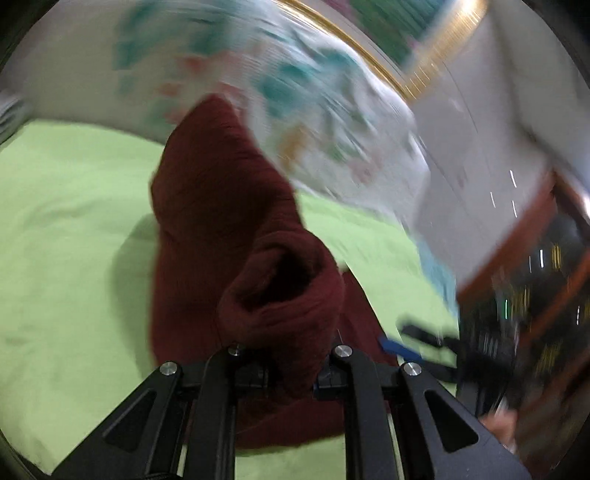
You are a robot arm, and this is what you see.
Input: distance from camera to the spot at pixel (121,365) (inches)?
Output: I'd say 5.3 inches.
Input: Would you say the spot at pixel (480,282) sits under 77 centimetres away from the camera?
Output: no
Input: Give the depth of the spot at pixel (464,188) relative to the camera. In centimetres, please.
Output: 115.9 centimetres.
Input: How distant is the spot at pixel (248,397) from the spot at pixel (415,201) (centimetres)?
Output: 90.1 centimetres or so.
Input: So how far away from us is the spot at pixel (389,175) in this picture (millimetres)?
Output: Somewhere near 650 millimetres.
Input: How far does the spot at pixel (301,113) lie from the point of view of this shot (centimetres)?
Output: Roughly 42.0 centimetres from the viewpoint.
